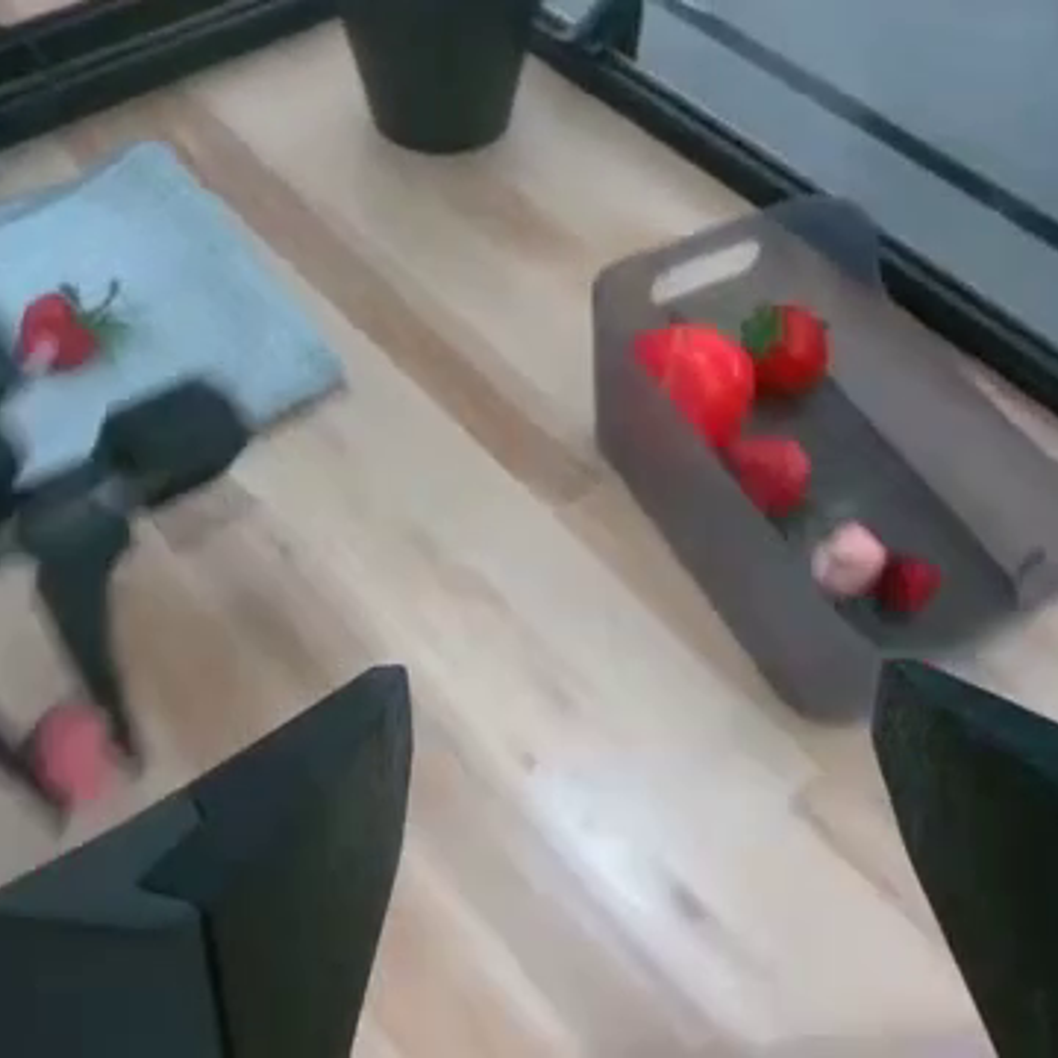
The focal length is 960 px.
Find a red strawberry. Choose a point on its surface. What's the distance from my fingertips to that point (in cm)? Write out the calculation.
Where the fingertips would meet: at (647, 694), depth ≈ 10.9 cm
Red strawberry: at (771, 465), depth ≈ 39.5 cm
Forward = object depth - fingertip depth = 39.5 - 10.9 = 28.6 cm
Right of the fingertips ≈ 7.9 cm
Down from the fingertips ≈ -4.6 cm
Straight-line distance = sqrt(forward^2 + right^2 + down^2) = sqrt(28.6^2 + 7.9^2 + (-4.6)^2) = 30.0 cm
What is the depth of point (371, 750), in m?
0.088
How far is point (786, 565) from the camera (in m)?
0.324
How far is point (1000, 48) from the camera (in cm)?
222.6
